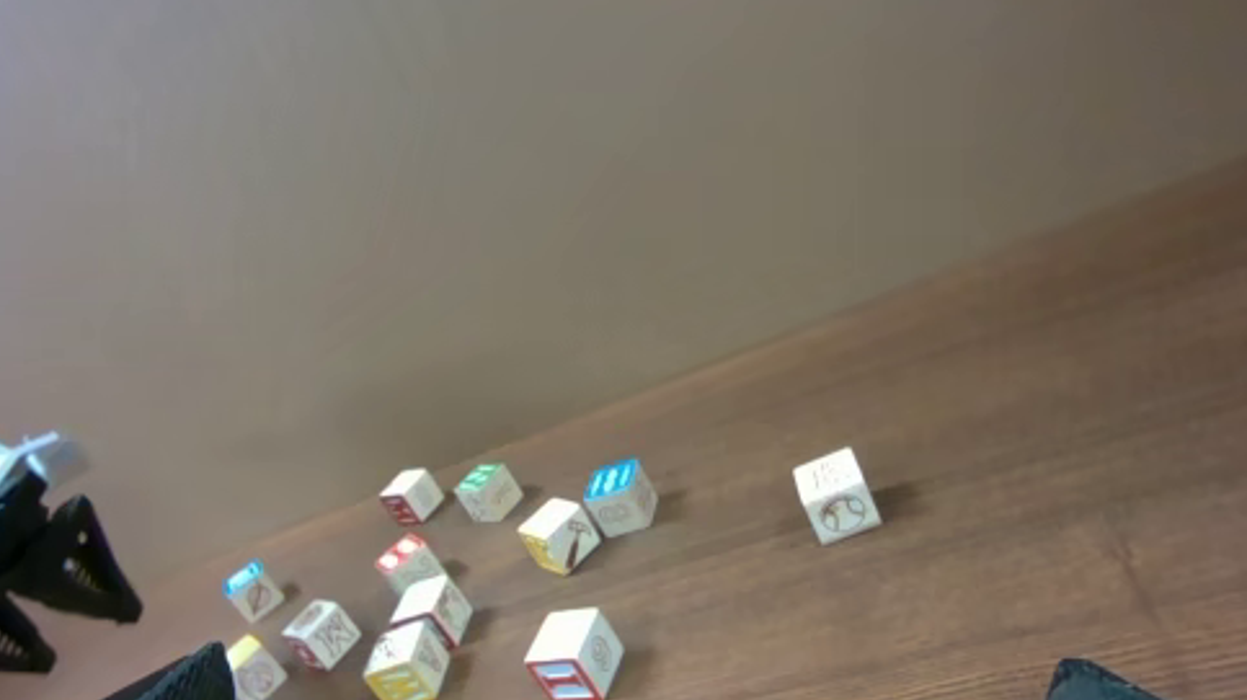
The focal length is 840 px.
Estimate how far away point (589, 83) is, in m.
0.562
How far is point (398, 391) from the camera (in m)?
0.684
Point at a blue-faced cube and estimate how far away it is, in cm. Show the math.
Position in the image: (620, 497)
Edge pixels: (605, 469), (636, 531)
Span in the image = √((636 - 605)² + (531 - 469)²) = 69 px
Actual span ≈ 4.0 cm
Depth = focal length · actual span / span in the image = 840 · 4.0 / 69 = 48.7 cm
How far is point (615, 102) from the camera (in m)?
0.565
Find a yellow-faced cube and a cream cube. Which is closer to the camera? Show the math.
Yellow-faced cube: pixel (406, 665), depth ≈ 42.3 cm
Cream cube: pixel (574, 659), depth ≈ 36.5 cm
Compare the depths: 36.5 < 42.3
Closer: cream cube
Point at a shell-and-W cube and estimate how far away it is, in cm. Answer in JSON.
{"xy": [486, 492], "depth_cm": 56.9}
